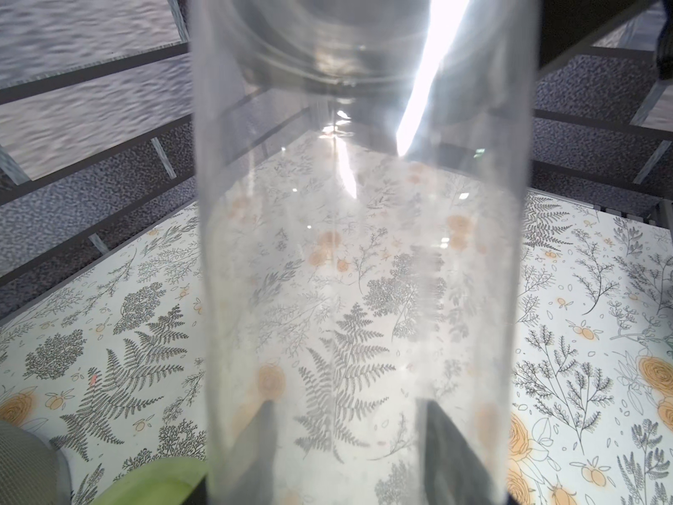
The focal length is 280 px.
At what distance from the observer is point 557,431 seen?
0.837 ft

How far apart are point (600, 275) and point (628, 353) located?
0.108m

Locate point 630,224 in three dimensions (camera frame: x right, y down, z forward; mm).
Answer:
(456, -40, 425)

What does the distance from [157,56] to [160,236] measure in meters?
0.261

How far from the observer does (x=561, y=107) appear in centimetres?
47.1

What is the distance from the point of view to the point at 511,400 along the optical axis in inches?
10.83

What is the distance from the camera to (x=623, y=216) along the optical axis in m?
0.465

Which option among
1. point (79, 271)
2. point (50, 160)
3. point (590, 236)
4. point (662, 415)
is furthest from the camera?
point (79, 271)

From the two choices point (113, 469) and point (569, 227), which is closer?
point (113, 469)

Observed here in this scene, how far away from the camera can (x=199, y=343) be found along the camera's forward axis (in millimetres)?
337

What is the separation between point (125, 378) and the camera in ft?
1.028

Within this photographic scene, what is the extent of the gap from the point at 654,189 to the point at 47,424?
34.72 inches

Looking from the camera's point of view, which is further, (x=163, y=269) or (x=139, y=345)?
(x=163, y=269)

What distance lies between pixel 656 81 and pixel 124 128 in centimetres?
78.9

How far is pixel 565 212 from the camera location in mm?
452

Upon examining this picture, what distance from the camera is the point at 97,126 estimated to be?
416mm

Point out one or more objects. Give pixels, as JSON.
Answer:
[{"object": "tall slim jar", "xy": [356, 262]}]

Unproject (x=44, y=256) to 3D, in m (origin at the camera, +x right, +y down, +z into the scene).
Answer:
(-0.416, 0.005, 0.416)
